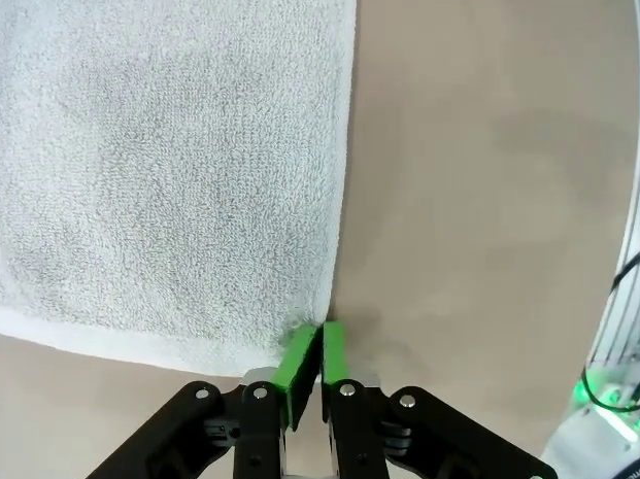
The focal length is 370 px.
Quick one: the spot at <269, 105> or the spot at <139, 380>, which is farther out from the camera? the spot at <139, 380>
Quick one: the spot at <367, 452> or the spot at <520, 94>, which is farther out from the camera? the spot at <520, 94>
Quick one: the spot at <239, 375> or the spot at <485, 96>, which is farther out from the camera? the spot at <239, 375>
